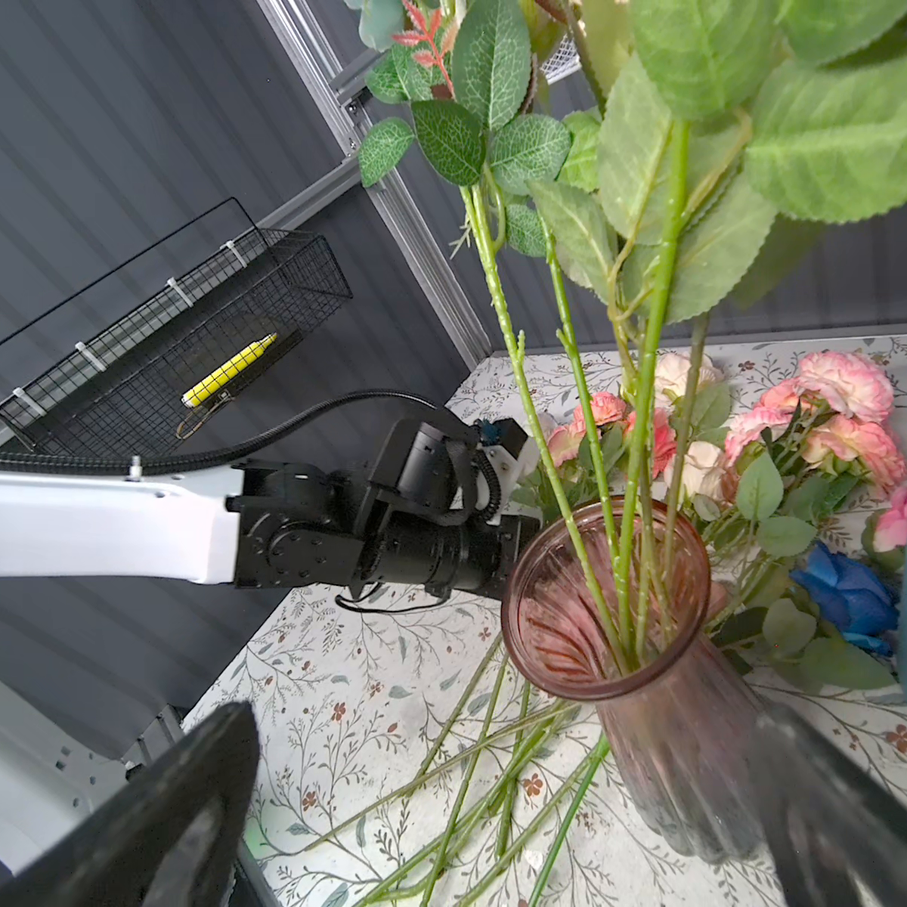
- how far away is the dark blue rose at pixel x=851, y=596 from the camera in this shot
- around 328 millimetres
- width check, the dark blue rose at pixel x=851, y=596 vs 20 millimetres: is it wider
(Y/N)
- Y
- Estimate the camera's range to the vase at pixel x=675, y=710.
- around 241 millimetres
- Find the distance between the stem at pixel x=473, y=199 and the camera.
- around 233 millimetres
